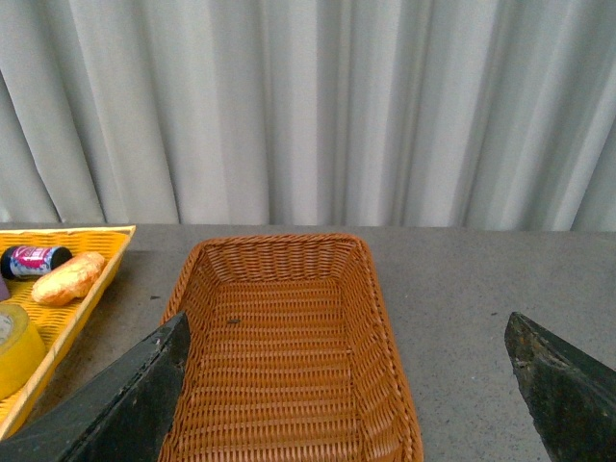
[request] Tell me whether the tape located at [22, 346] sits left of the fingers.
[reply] Yes
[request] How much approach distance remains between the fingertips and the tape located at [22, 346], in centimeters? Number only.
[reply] 20.8
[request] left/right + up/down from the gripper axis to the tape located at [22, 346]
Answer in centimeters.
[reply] 30.7 left, then 22.9 down
